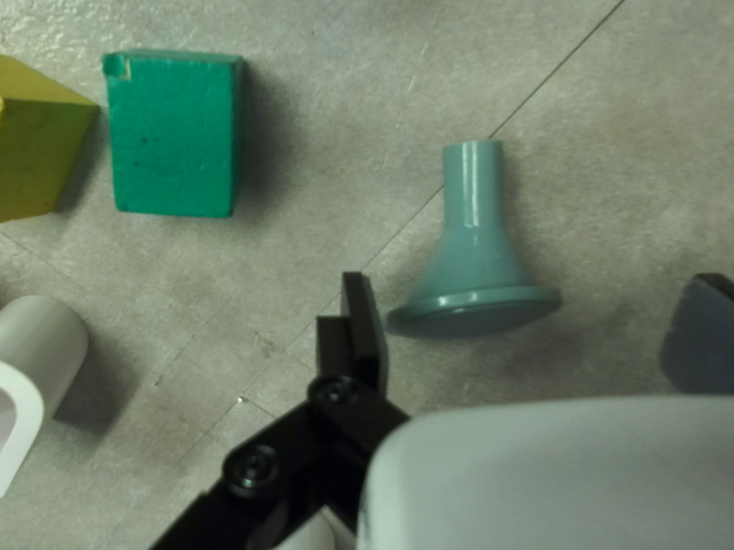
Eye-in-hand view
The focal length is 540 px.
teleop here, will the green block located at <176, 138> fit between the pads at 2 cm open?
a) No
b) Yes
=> a
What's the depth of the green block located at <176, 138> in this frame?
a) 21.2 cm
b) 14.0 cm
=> b
